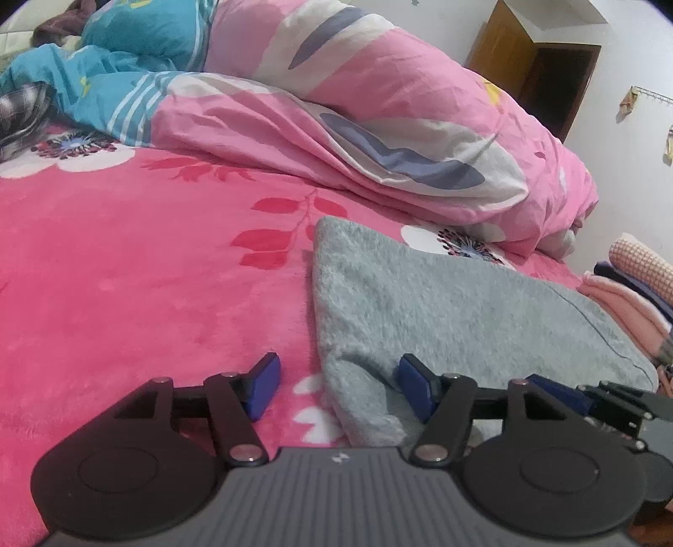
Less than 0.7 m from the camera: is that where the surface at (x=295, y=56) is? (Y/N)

Y.

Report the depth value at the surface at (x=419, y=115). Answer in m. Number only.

0.370

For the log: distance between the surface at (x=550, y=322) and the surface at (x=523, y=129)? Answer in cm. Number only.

42.5

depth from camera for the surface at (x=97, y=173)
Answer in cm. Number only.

24.8

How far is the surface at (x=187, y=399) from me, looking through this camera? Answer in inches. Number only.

3.4

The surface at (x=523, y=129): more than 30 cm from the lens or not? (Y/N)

Y.

